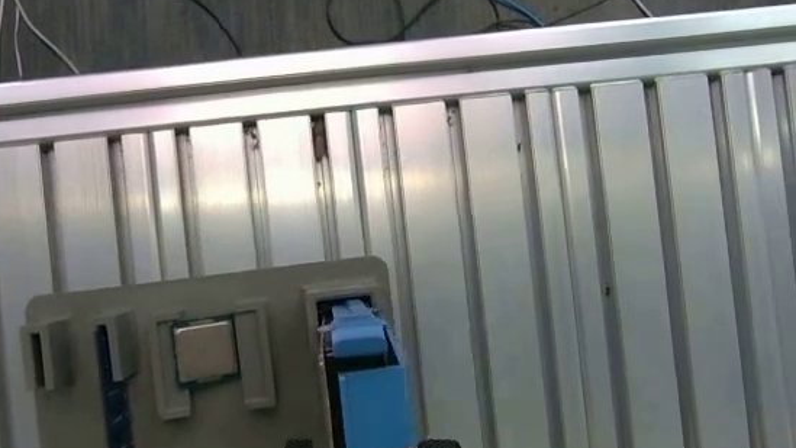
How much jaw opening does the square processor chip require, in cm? 3.2
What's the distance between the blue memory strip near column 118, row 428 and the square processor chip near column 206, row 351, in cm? 6.1
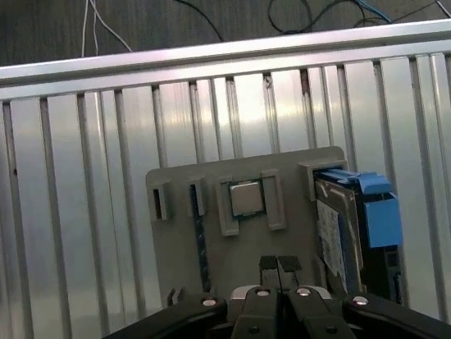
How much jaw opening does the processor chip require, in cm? 3.1
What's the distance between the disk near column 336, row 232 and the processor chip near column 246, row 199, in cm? 11.1
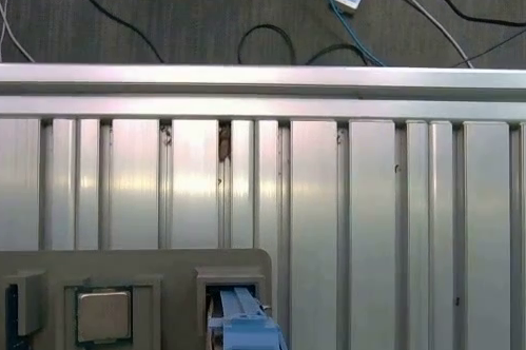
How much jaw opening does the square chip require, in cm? 3.2
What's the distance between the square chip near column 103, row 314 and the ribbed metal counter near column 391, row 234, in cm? 19.6
